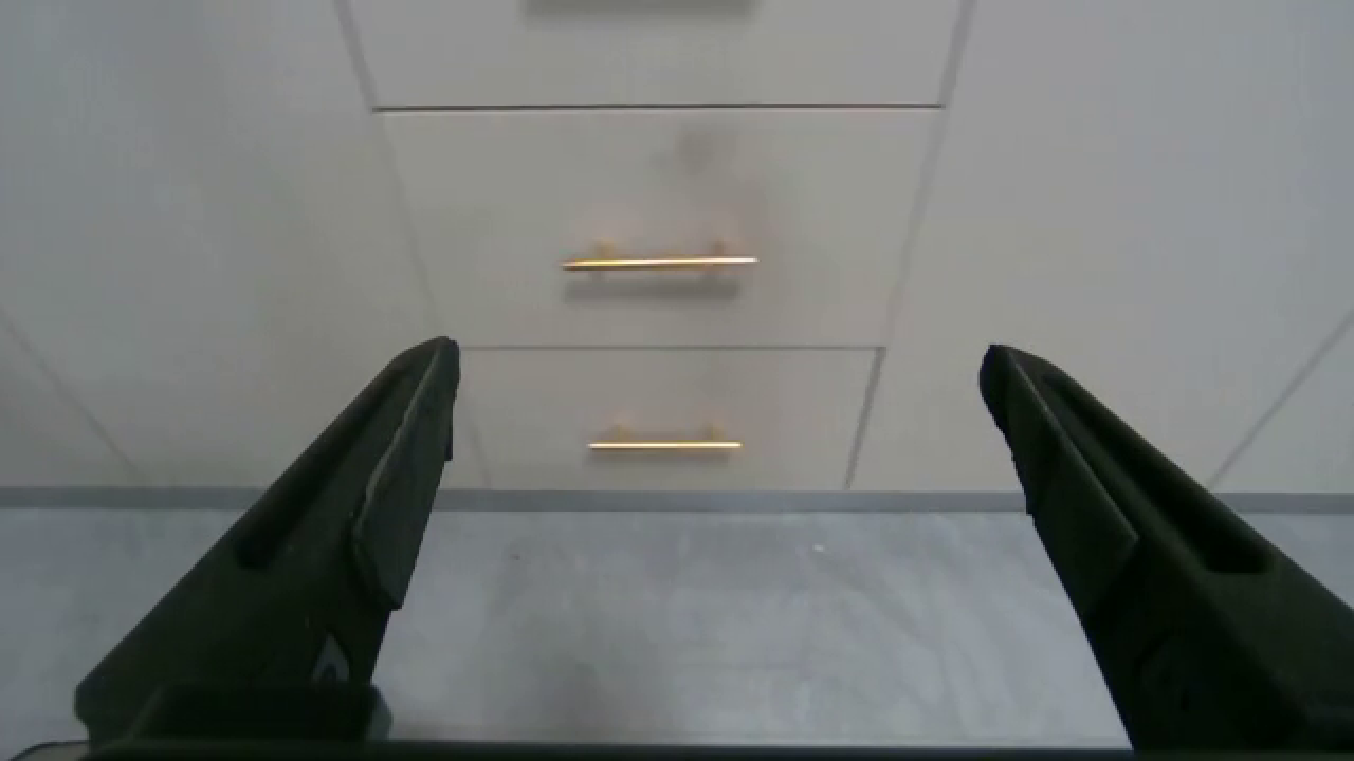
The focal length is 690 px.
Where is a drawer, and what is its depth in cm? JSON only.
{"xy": [468, 51], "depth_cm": 46.1}
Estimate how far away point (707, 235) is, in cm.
55.6
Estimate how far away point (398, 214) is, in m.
0.550
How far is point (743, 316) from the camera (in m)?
0.613
